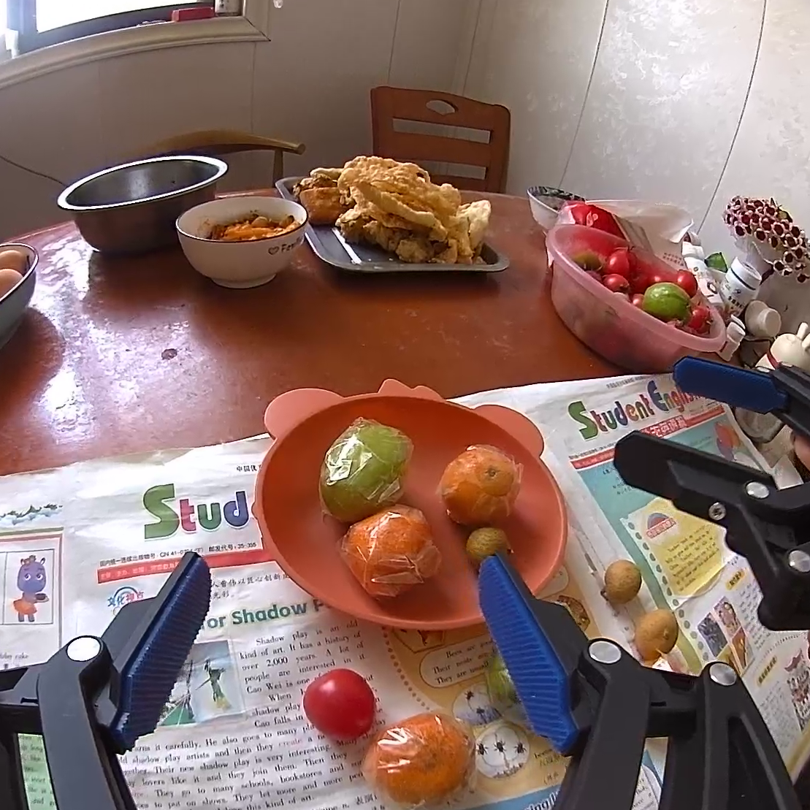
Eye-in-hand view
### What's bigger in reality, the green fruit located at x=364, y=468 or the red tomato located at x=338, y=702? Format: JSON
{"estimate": "green fruit"}

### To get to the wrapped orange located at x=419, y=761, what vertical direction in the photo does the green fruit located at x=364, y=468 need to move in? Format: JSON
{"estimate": "down"}

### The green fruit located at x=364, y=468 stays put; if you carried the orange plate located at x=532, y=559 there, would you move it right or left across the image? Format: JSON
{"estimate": "left"}

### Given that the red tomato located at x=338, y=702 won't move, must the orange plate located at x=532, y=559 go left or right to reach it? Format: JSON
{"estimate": "left"}

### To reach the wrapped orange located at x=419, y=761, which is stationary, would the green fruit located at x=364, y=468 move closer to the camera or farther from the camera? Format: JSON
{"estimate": "closer"}

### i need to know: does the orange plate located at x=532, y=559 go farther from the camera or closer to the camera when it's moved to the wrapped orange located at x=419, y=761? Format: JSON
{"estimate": "closer"}

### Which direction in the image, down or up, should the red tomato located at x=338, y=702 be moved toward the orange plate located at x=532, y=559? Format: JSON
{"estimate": "up"}

